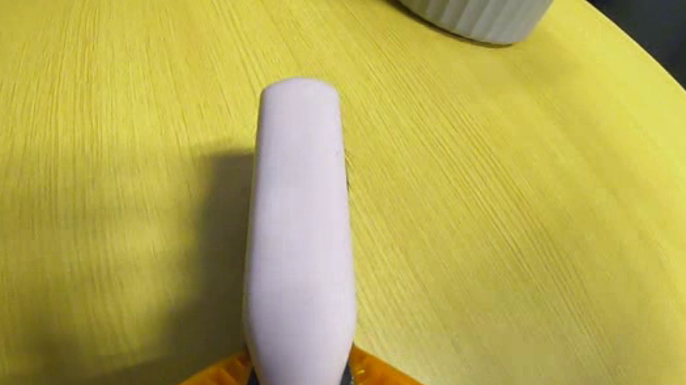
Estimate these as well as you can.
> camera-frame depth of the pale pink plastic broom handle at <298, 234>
around 0.127 metres
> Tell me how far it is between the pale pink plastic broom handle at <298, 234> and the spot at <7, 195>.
around 0.152 metres
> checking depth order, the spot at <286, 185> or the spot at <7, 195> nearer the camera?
the spot at <286, 185>
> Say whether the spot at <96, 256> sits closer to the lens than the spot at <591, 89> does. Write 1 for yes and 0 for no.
1
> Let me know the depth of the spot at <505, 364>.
around 0.179 metres
